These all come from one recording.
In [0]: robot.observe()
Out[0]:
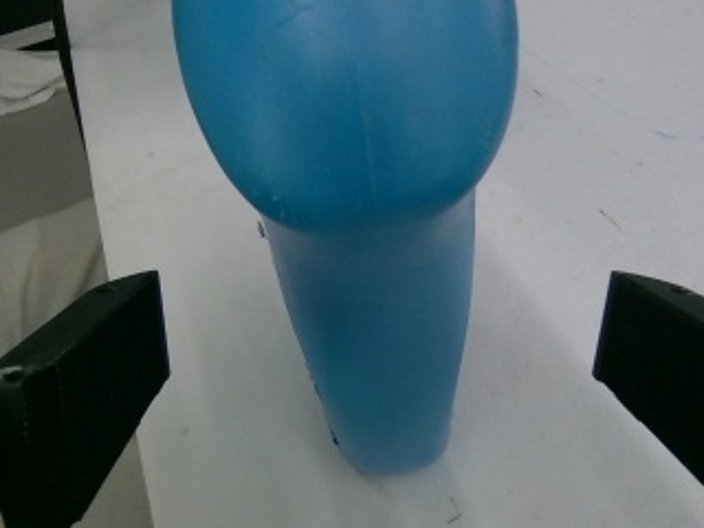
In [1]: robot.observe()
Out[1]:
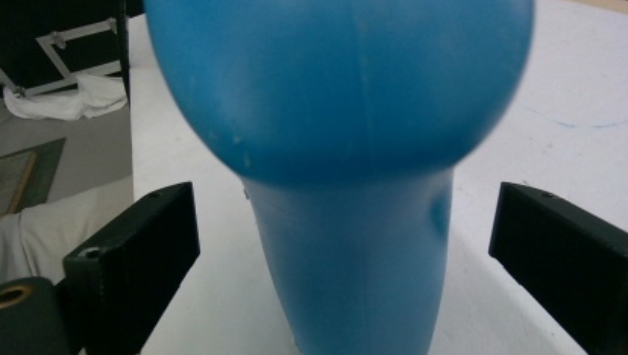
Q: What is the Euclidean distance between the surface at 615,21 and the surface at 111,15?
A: Approx. 71.5 inches
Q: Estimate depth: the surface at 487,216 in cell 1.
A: Approx. 7.6 inches
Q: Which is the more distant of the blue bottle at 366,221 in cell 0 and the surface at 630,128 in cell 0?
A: The surface at 630,128 in cell 0
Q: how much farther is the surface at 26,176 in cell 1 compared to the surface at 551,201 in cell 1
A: Approx. 48.9 inches
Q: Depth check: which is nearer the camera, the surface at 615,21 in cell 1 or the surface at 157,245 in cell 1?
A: The surface at 157,245 in cell 1
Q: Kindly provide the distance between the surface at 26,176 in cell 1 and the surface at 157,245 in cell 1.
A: Approx. 66.2 inches
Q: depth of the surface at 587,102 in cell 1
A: Approx. 9.9 inches
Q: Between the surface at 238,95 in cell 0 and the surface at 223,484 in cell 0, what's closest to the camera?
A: The surface at 238,95 in cell 0
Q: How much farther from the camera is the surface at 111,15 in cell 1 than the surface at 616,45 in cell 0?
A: 47.1 inches
